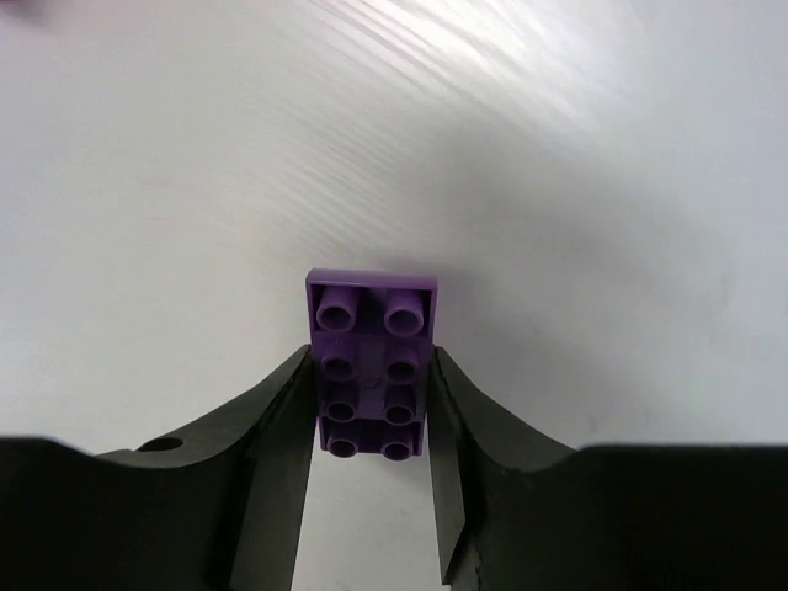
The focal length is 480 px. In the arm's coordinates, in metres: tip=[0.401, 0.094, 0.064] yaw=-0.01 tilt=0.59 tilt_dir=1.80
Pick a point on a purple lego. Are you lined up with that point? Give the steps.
Purple lego: pixel (371, 319)
Going straight down, the gripper lands at: (373, 356)
Gap right in the image ≈ 0.004 m
Gap up in the image ≈ 0.019 m
Image right, in the arm's axes = (cos(yaw), sin(yaw)) = (cos(-0.01), sin(-0.01)) = (1.000, -0.010)
Image up, in the arm's axes = (-sin(yaw), cos(yaw)) = (0.010, 1.000)
Move = gap right × image right + gap up × image up = 0.004 × (1.000, -0.010) + 0.019 × (0.010, 1.000) = (0.004, 0.019) m
Goal = tip + move = (0.401, 0.094) + (0.004, 0.019) = (0.405, 0.113) m
Length of the move = √(0.004² + 0.019²) = 0.019 m
Lined up (within 0.02 m)? 0.019 < 0.02, so yes
